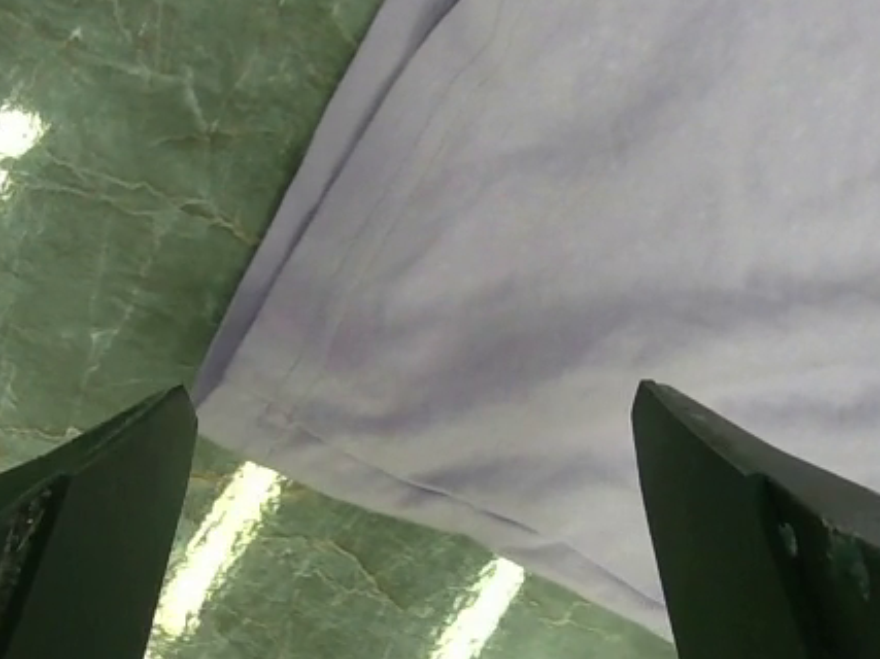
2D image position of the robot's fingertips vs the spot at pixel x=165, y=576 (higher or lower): higher
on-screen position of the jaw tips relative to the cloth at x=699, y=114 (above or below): below
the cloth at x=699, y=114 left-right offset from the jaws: 3.4 in right
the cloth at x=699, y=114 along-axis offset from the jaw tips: 4.7 in
